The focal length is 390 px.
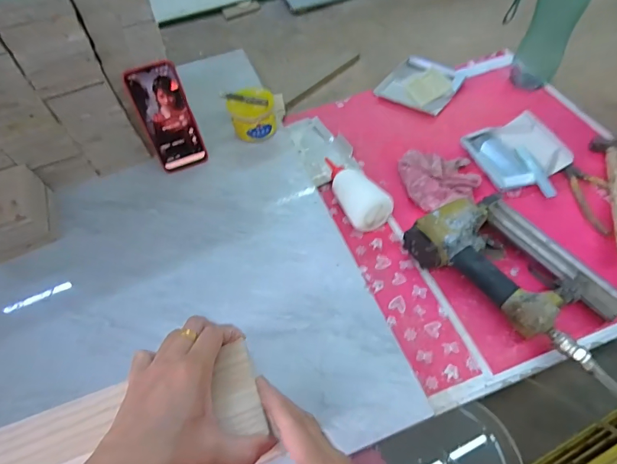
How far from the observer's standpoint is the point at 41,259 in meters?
0.577

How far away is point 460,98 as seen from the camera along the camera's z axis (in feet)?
2.451

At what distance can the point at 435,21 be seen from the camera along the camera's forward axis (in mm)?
905

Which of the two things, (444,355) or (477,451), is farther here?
(477,451)

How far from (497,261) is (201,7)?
3.030ft

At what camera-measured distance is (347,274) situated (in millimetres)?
538

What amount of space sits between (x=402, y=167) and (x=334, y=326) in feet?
0.979

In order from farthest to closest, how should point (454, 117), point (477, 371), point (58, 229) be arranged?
point (454, 117), point (58, 229), point (477, 371)

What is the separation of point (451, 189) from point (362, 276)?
0.206 m

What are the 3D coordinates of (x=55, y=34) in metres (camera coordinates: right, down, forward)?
(-0.319, -0.250, 0.493)

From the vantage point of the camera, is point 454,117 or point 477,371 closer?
point 477,371

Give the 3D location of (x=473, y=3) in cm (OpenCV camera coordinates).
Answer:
(39.2, -54.0, 92.6)

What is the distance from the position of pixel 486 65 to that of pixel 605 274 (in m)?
0.484

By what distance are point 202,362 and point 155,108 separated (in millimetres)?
450

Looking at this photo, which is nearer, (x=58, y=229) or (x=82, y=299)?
(x=82, y=299)

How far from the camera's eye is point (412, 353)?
479 mm

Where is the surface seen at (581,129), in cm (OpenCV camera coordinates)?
(47.4, -17.7, 67.7)

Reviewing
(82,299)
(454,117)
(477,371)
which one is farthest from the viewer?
(454,117)

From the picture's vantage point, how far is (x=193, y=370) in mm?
298

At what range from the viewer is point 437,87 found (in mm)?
749

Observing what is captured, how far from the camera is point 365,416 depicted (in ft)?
1.420

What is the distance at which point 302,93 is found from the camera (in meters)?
0.799

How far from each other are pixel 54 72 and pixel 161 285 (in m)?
0.323
